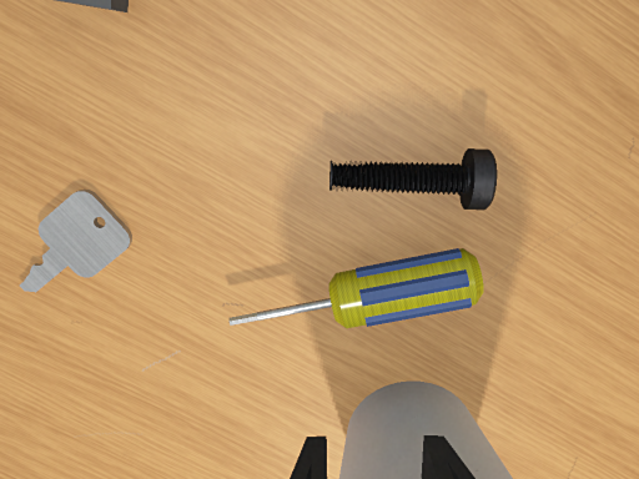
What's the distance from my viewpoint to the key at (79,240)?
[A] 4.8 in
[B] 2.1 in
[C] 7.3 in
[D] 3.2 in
C

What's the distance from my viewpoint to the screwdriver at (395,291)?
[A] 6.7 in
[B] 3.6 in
A

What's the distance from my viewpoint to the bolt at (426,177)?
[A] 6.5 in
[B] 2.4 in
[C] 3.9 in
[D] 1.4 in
A

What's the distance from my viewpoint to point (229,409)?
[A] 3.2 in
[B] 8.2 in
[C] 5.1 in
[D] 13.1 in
B

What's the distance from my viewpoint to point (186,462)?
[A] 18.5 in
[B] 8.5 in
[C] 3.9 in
B

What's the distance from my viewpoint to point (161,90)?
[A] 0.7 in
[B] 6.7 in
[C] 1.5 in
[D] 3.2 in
B

